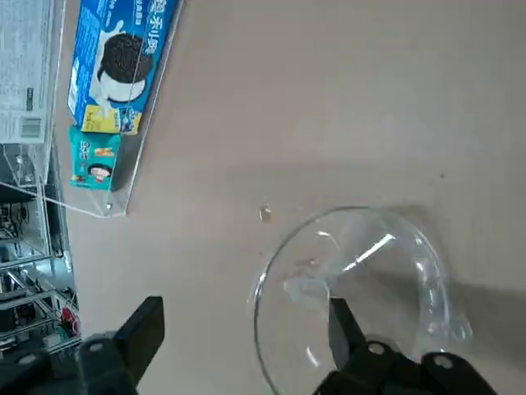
Which edge of the image, right or left, is the small teal packet at (95,159) closer to than the gripper is?
Answer:
left
If the small teal packet at (95,159) and the funnel at (353,295) traded places, would the funnel at (353,295) then be on the left or right of the small teal packet at (95,159) in the photo?
Answer:
left
Suppose a depth-based mist overlay is applied to the picture. Which of the small teal packet at (95,159) or the funnel at (353,295) would be hidden more by the mist?
Answer:
the small teal packet
A laser rangefinder at the camera fires one pulse that strikes both the funnel at (353,295) and the small teal packet at (95,159). Does the reflection off the funnel at (353,295) come back earlier?
Answer:
yes
Moving the funnel at (353,295) which way, right or left, would make it less off-centre in the picture?
Answer:
left
Which way should the wrist camera pan, left or right, to push the blue biscuit box at (123,66) out of the image soonest?
Answer:
right
